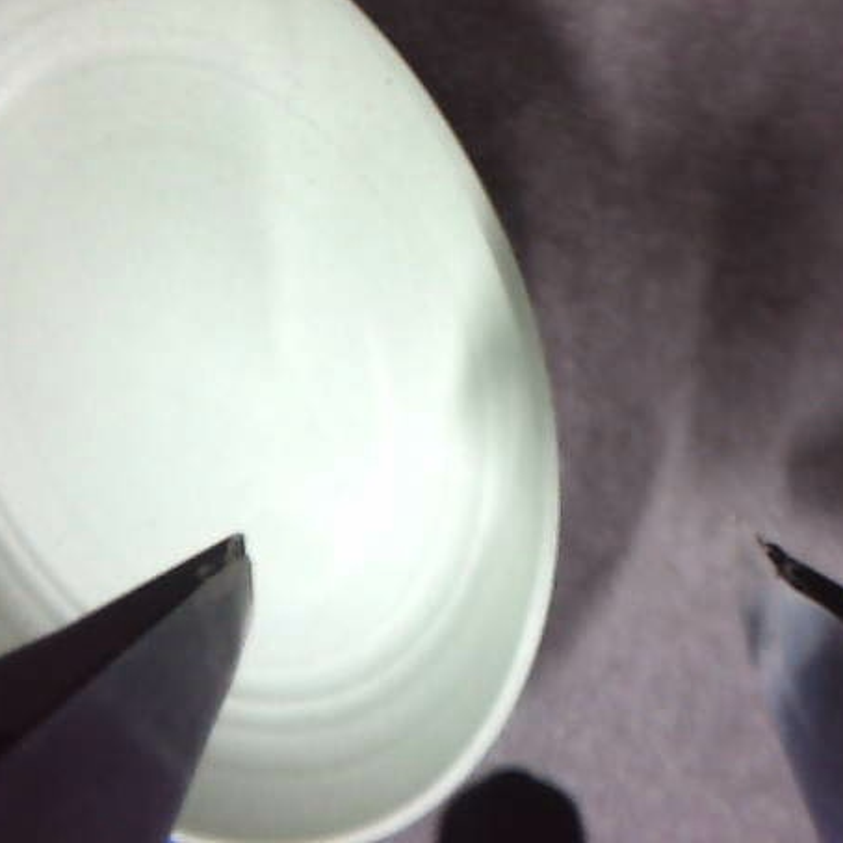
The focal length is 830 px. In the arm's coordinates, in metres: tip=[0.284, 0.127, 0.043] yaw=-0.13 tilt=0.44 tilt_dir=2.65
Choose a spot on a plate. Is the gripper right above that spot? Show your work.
Plate: pixel (208, 290)
Going straight down, the gripper lands at: (543, 514)
Gap right in the picture ~ -0.084 m
Gap up in the picture ~ 0.035 m
Picture right, in the arm's axes = (cos(yaw), sin(yaw)) = (cos(-0.13), sin(-0.13)) = (0.992, -0.130)
Picture up, in the arm's axes = (-sin(yaw), cos(yaw)) = (0.130, 0.992)
Move = gap right * picture right + gap up * picture up = -0.084 * (0.992, -0.130) + 0.035 * (0.130, 0.992) = (-0.079, 0.046) m
Target = tip + move = (0.284, 0.127) + (-0.079, 0.046) = (0.205, 0.173) m
Distance to move = sqrt((-0.079)**2 + 0.046**2) = 0.091 m
Lined up (within 0.02 m)? 0.091 >= 0.02, so no
